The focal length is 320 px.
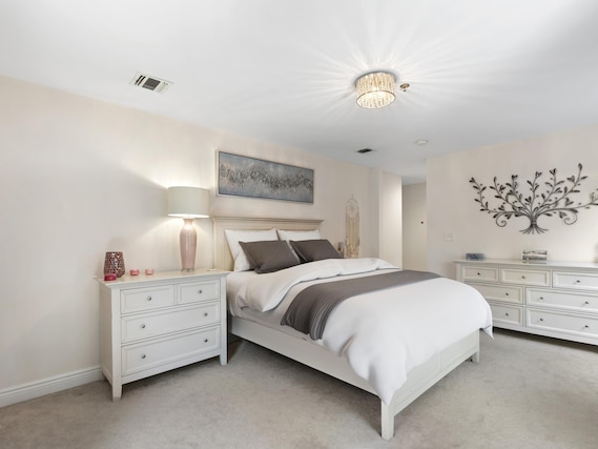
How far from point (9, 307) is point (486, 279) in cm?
428

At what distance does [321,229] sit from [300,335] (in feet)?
7.64

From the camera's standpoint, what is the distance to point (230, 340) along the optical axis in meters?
3.30

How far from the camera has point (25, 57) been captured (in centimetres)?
204

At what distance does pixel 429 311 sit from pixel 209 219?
7.43 ft

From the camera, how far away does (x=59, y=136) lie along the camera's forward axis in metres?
2.45

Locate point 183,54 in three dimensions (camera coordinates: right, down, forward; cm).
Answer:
(-71, -106, 200)

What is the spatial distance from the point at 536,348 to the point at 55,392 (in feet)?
13.3

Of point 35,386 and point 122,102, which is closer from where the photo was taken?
point 35,386

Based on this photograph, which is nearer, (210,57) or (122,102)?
(210,57)

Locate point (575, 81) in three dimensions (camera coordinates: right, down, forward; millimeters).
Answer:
(2041, -1054, 2258)

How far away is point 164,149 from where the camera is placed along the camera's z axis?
2.99 meters

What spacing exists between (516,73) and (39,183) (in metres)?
3.48

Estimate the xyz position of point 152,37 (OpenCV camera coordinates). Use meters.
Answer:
(-0.82, -1.06, 1.83)

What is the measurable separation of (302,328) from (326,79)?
5.72 ft

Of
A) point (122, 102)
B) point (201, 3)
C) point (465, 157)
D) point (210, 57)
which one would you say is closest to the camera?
point (201, 3)

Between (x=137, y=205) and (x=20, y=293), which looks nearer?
(x=20, y=293)

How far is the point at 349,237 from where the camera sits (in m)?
4.82

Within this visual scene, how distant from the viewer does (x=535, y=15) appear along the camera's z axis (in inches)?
61.7

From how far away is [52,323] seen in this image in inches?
94.3

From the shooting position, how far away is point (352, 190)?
491cm

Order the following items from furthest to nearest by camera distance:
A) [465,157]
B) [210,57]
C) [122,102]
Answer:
[465,157] > [122,102] > [210,57]

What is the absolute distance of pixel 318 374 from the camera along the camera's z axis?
8.13 feet
